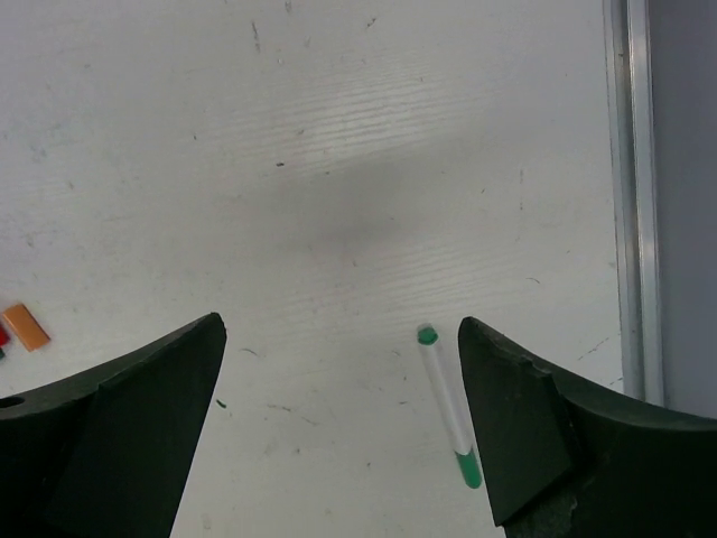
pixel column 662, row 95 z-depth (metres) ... 0.245
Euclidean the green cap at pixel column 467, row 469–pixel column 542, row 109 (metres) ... 0.242
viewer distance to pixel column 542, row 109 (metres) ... 0.249
